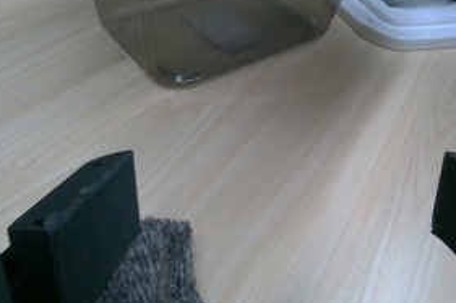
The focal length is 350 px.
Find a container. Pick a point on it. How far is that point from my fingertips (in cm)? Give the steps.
Where the fingertips would meet: pixel (284, 167), depth ≈ 11.4 cm
Container: pixel (205, 10), depth ≈ 23.1 cm
Forward = object depth − fingertip depth = 23.1 − 11.4 = 11.7 cm
Right of the fingertips ≈ -4.2 cm
Down from the fingertips ≈ -9.6 cm
Total distance = √(forward² + right² + down²) = √(11.7² + (-4.2)² + (-9.6)²) = 15.7 cm
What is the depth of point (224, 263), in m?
0.184
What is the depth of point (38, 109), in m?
0.236
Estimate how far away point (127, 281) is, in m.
0.141
